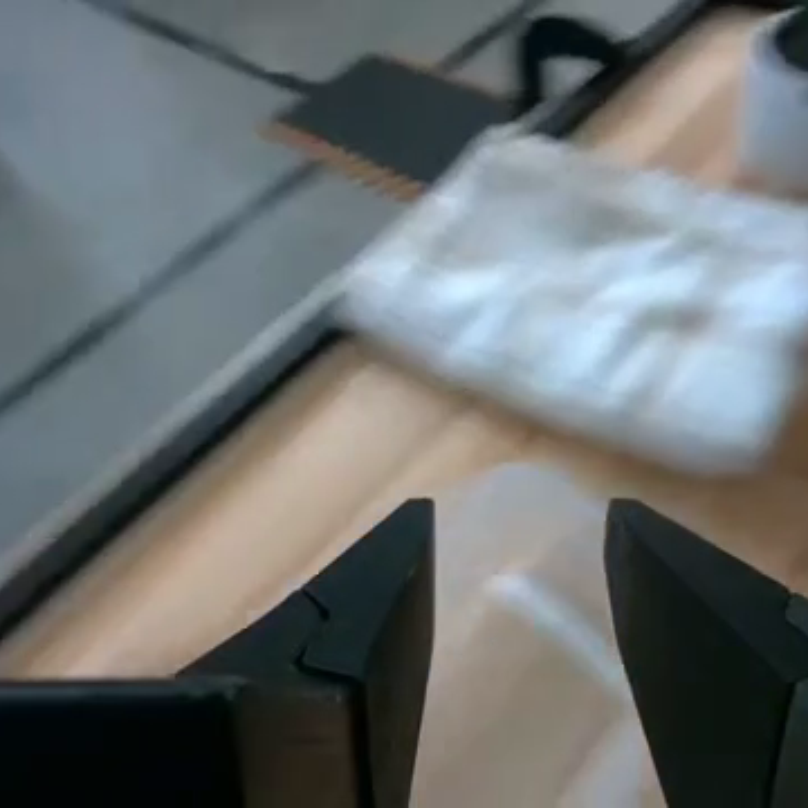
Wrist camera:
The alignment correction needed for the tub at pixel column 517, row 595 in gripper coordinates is 1.2 centimeters to the right and 14.0 centimeters down.
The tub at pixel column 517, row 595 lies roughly 23.8 centimeters from the fingertips.
